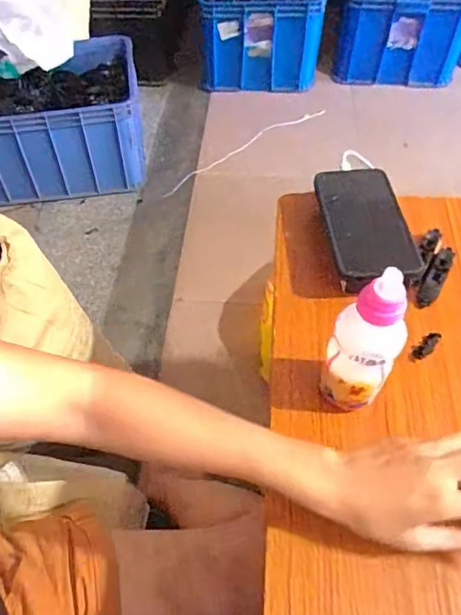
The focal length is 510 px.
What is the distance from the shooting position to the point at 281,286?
0.562m

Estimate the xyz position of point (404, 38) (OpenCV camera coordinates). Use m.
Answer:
(0.613, -0.968, 1.915)

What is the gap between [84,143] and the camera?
59.13 inches

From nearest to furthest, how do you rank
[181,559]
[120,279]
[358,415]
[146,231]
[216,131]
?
[358,415] → [181,559] → [120,279] → [146,231] → [216,131]

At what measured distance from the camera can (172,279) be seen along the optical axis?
1.446 metres

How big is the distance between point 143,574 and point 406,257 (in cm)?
41.9

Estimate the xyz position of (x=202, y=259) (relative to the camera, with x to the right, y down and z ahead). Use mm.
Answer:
(-87, -142, 1503)

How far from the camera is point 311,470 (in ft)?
1.255

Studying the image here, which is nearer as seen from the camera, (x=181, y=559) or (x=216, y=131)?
(x=181, y=559)

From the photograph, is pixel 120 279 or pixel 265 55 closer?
pixel 120 279

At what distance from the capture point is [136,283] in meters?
1.439

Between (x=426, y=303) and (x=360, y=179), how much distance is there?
16.0 centimetres

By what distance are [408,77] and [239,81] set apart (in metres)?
0.633

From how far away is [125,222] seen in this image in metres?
1.629

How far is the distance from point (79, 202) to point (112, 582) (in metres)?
1.351

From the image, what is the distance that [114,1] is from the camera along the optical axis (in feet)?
6.144

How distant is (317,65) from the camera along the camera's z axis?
2.061 meters

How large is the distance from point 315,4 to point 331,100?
12.78 inches

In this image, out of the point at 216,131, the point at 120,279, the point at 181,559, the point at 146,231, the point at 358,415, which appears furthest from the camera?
the point at 216,131

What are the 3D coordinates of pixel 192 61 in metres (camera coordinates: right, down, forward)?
(-0.165, -1.023, 2.118)

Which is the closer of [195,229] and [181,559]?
[181,559]

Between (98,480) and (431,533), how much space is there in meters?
0.481

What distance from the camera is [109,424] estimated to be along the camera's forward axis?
36.4cm
